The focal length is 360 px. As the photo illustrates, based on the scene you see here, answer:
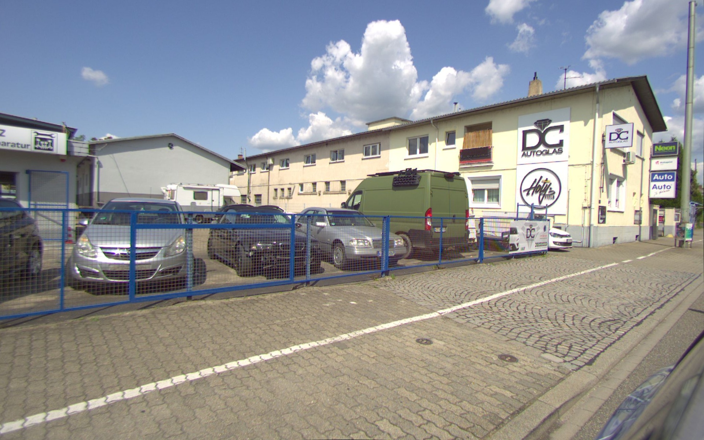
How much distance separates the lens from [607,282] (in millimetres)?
7874

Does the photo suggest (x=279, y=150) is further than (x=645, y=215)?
Yes

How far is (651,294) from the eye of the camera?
6957 millimetres

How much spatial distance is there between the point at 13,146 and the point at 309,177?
25001 mm

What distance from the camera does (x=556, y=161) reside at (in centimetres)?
1805

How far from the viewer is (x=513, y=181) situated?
1971 centimetres

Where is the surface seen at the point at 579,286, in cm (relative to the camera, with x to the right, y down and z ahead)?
(473, 138, 740)

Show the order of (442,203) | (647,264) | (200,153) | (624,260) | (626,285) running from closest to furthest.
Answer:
(626,285) → (442,203) → (647,264) → (624,260) → (200,153)

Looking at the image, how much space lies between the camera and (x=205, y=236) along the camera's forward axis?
5.20m

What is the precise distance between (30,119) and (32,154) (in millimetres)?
64352

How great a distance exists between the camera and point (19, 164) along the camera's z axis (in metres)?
10.8

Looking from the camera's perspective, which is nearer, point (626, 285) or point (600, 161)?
point (626, 285)

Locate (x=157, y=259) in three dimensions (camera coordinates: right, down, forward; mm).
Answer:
(-2867, 637, 5487)

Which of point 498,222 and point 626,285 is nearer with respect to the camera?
point 626,285

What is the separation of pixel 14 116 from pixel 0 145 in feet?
215

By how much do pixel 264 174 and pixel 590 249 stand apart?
108 ft

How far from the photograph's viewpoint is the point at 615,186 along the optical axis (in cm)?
1866

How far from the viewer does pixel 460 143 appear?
872 inches

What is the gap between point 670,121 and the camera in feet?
76.0

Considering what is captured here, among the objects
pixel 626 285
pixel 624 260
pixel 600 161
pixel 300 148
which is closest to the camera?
pixel 626 285

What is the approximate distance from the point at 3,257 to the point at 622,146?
22.9m

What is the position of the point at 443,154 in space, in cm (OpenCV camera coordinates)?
(609, -375, 2312)

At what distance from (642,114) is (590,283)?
19.2m
